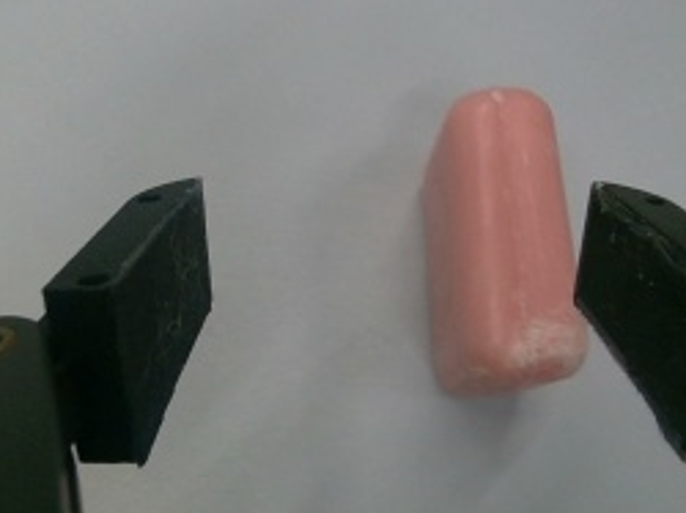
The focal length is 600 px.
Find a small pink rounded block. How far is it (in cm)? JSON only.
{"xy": [509, 327], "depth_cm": 13.6}
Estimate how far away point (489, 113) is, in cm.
15.5
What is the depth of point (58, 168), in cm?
20.2
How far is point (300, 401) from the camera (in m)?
0.180
